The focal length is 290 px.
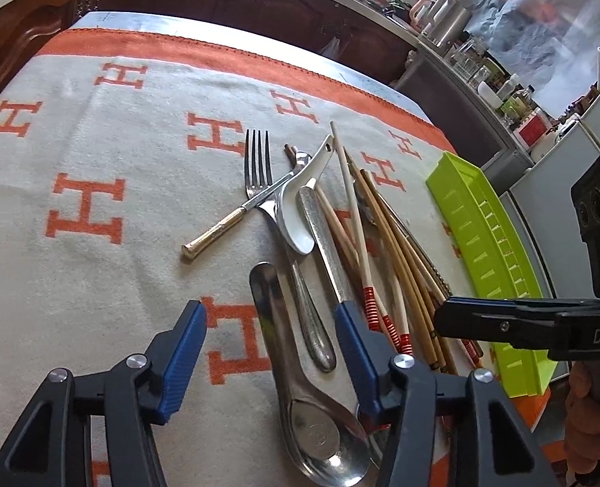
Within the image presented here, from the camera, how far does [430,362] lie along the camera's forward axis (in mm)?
176

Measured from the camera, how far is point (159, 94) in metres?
0.19

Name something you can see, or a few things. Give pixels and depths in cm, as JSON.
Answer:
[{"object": "fork", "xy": [259, 186], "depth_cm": 19.2}, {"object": "white ceramic spoon", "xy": [298, 220], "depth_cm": 18.8}, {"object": "steel soup spoon", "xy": [307, 410], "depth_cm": 12.7}, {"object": "gold-handled utensil", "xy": [229, 220], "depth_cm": 16.2}, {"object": "cloth", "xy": [48, 317], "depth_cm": 9.0}]

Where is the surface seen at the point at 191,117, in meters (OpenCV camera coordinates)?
(-0.084, -0.100, 0.197)

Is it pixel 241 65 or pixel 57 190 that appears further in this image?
pixel 241 65

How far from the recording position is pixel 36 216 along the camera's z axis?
0.345 feet

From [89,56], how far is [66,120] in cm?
11.3

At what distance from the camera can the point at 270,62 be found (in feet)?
1.02

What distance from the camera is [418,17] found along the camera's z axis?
0.98m

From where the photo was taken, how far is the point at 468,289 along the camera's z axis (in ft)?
0.86

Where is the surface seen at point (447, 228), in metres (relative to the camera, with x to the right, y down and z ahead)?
(0.171, -0.015, 0.298)

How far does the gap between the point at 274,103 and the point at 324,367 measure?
23.9cm

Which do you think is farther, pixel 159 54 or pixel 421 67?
pixel 421 67

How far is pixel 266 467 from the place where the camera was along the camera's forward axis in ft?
0.35

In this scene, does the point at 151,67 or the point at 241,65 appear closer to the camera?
the point at 151,67

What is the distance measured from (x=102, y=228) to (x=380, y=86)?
1.790ft

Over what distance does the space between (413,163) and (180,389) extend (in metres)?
0.36

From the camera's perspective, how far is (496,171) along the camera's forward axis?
689 millimetres
